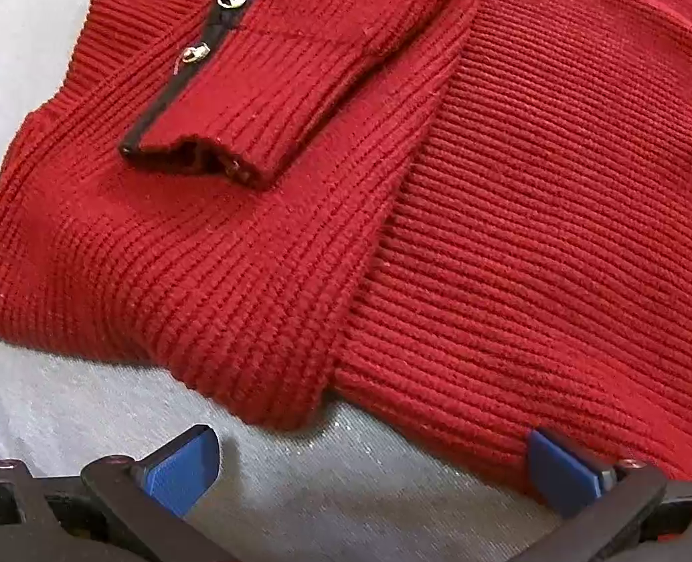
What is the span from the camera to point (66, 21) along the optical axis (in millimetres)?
252

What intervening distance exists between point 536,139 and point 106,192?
6.43 inches

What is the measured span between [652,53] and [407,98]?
0.427 feet

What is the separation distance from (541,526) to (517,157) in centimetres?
13.4

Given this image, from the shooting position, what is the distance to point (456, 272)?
16.0cm

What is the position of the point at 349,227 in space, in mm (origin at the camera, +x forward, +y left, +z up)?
(154, -1, 17)

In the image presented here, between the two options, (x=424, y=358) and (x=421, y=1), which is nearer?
(x=424, y=358)

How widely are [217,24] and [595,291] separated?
0.185 meters

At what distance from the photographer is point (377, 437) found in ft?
0.524

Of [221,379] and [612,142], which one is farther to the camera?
[612,142]

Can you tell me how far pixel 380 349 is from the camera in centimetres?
15.2

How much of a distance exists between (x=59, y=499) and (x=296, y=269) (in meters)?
0.093

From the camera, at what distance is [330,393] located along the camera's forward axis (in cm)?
16.5

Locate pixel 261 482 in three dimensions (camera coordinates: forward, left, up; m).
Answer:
(0.159, 0.030, -0.069)

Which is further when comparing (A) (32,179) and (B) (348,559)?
(A) (32,179)

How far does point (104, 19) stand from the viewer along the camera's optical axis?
22.0cm

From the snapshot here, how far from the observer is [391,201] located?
0.525 ft

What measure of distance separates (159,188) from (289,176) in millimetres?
48

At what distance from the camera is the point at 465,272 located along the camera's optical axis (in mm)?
159

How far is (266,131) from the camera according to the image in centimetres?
15.9

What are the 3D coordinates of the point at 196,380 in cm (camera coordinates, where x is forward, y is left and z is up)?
(14.7, 4.7, -3.0)
